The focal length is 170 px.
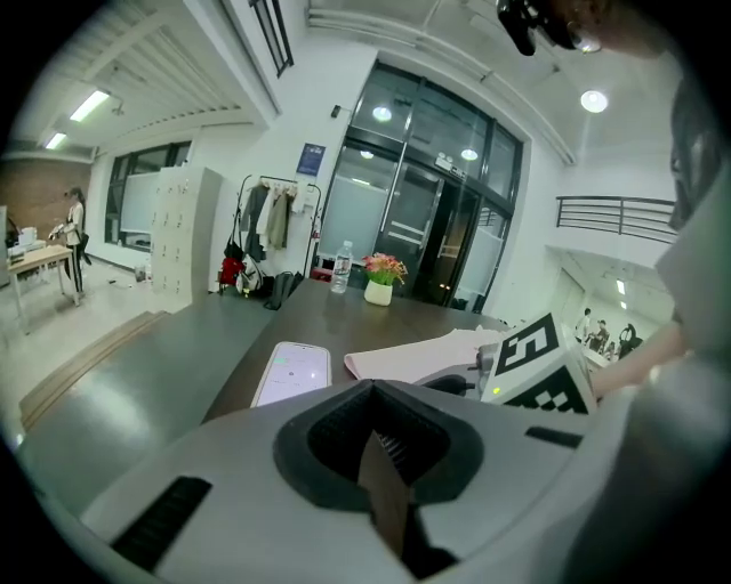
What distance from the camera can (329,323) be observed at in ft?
1.32

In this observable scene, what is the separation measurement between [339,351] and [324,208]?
101.70 inches

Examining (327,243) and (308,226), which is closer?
(308,226)

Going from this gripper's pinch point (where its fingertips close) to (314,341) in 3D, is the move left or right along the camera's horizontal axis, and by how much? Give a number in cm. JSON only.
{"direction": "left", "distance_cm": 11.1}

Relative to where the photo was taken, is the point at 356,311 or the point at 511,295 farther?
the point at 511,295

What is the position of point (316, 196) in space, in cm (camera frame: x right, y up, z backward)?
(-68.1, 128.3, -205.2)

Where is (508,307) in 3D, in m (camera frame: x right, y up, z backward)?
(3.023, -0.293, -3.135)

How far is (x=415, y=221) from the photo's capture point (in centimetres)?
266.6

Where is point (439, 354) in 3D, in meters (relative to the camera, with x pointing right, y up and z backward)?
(0.166, -0.143, -0.379)

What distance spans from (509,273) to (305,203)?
3.83 m

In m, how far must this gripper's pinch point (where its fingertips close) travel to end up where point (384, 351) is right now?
0.24

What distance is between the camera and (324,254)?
2.68m

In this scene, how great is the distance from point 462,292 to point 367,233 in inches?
88.21

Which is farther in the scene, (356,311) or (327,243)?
(327,243)

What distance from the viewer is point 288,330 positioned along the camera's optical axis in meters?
0.32

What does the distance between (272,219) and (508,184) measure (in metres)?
4.48

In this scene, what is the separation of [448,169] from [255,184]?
113.74 inches

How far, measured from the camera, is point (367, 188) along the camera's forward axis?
2.45 metres

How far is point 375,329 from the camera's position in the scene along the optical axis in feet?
1.45

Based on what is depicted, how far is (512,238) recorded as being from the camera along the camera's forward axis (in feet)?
9.21

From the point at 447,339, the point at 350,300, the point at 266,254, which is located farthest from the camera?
the point at 266,254

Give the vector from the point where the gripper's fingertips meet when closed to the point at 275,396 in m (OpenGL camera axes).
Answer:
(-0.104, -0.053, -0.040)

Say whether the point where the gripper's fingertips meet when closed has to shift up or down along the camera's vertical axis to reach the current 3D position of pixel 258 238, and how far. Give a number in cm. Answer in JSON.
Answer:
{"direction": "up", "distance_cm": 73.4}

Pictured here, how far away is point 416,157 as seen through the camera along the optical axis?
7.459 feet

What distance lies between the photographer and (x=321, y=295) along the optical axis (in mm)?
575

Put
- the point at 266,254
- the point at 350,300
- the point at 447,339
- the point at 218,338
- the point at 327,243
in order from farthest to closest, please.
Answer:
the point at 327,243
the point at 266,254
the point at 218,338
the point at 350,300
the point at 447,339

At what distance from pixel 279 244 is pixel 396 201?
1.87 m
